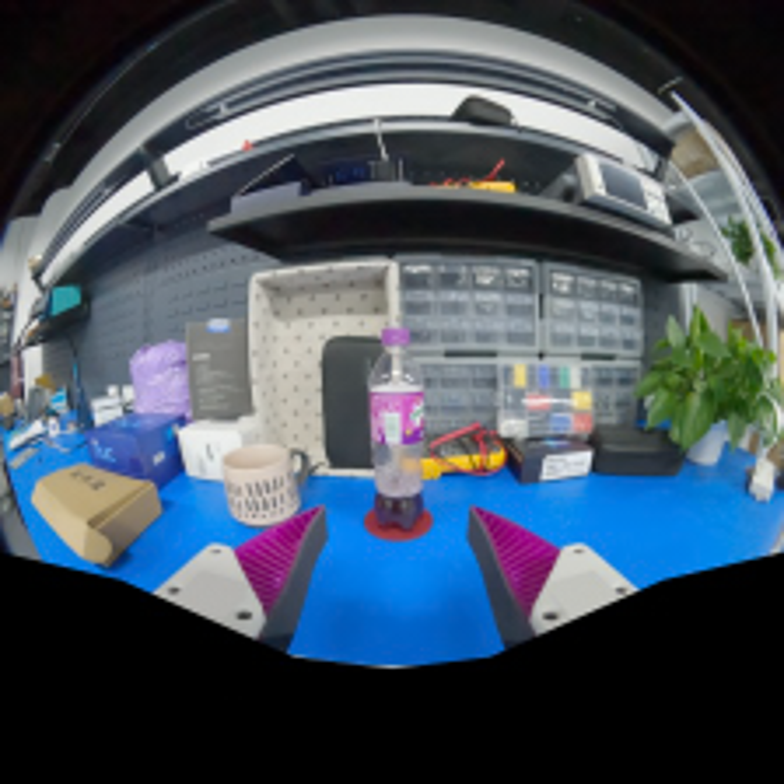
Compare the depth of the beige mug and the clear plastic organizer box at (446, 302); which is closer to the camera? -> It's the beige mug.
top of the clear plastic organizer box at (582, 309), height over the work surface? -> Its top is 35.9cm up.
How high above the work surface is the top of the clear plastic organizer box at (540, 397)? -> Its top is 17.3cm up.
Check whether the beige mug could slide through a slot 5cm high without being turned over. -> no
